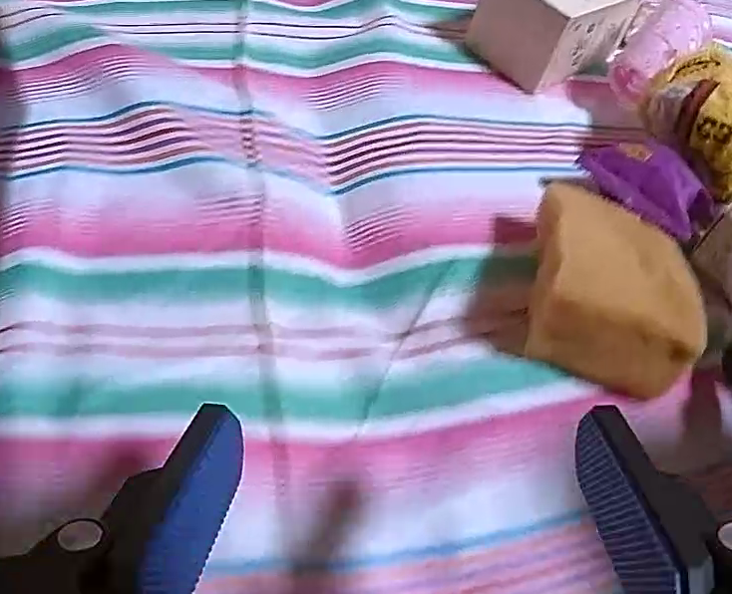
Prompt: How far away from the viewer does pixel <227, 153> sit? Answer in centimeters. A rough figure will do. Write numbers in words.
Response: Twenty-three centimetres.

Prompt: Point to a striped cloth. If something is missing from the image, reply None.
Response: <220, 249>

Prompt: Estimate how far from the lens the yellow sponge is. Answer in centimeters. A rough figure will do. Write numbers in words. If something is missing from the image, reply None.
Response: Eighteen centimetres.

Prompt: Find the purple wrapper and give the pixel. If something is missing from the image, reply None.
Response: <639, 173>

